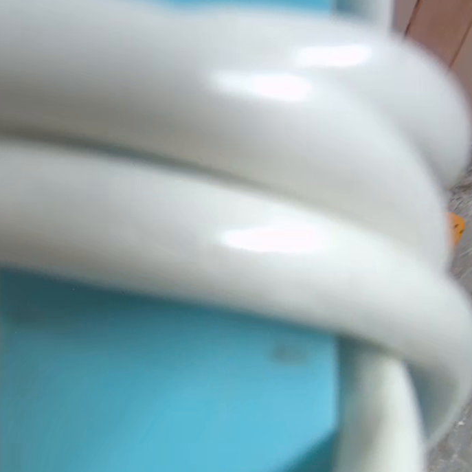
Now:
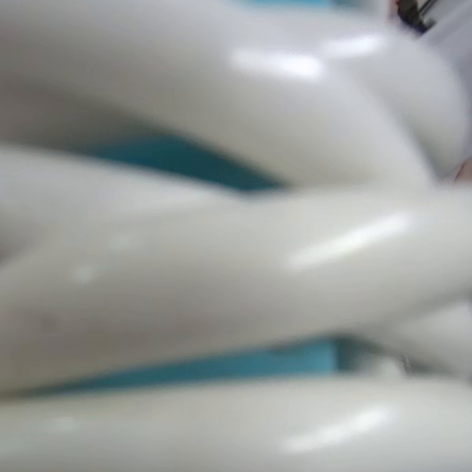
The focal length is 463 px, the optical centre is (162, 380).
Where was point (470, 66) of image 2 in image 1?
out of view
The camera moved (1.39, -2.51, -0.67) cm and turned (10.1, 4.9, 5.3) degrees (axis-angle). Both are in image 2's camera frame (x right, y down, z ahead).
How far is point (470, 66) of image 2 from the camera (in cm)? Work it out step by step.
In image 1: out of view, so can't triangulate
Estimated depth ≈ 18.3 cm
